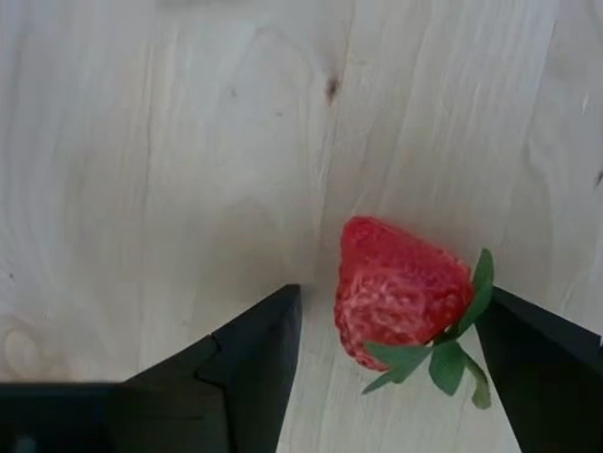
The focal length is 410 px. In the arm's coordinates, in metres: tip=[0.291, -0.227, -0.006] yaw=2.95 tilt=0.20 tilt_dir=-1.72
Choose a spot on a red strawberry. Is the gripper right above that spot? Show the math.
Red strawberry: pixel (395, 308)
Spot straight below the gripper: (379, 301)
Offset right in the picture ≈ 0.001 m
Offset up in the picture ≈ 0.007 m
Picture right, in the arm's axes = (cos(yaw), sin(yaw)) = (cos(2.95), sin(2.95)) = (-0.982, 0.190)
Picture up, in the arm's axes = (-sin(yaw), cos(yaw)) = (-0.190, -0.982)
Move = offset right × picture right + offset up × picture up = 0.001 × (-0.982, 0.190) + 0.007 × (-0.190, -0.982) = (-0.002, -0.007) m
Target = tip + move = (0.291, -0.227) + (-0.002, -0.007) = (0.289, -0.234) m
Length of the move = √((-0.002)² + (-0.007)²) = 0.007 m
Lined up (within 0.02 m)? 0.007 < 0.02, so yes
